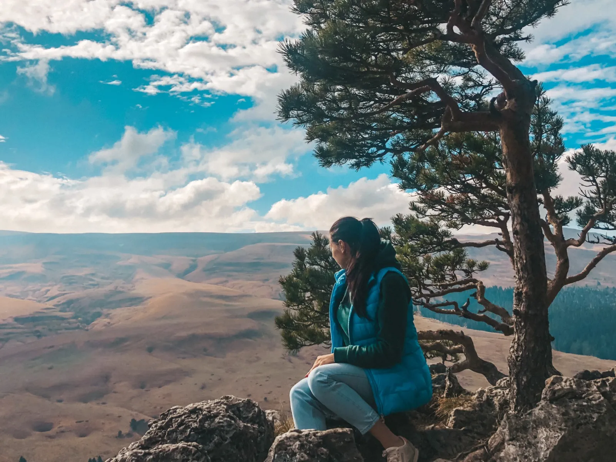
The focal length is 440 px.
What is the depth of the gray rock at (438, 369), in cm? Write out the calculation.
Opposite edges: (429, 370), (446, 367)
True span ≈ 26.2 cm
Span in pixels = √((446 − 429)² + (370 − 367)²) = 17 px
Distance = focal length × true span ÷ span in pixels = 440 × 26.2 ÷ 17 = 678.1 cm
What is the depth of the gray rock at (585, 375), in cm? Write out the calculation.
Opposite edges: (573, 376), (601, 377)
True span ≈ 26.4 cm
Span in pixels = √((601 − 573)² + (377 − 376)²) = 28 px
Distance = focal length × true span ÷ span in pixels = 440 × 26.4 ÷ 28 = 414.9 cm
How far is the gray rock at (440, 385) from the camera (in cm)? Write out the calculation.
Opposite edges: (441, 373), (439, 394)
True span ≈ 26.7 cm
Span in pixels = √((441 − 439)² + (394 − 373)²) = 21 px
Distance = focal length × true span ÷ span in pixels = 440 × 26.7 ÷ 21 = 559.4 cm
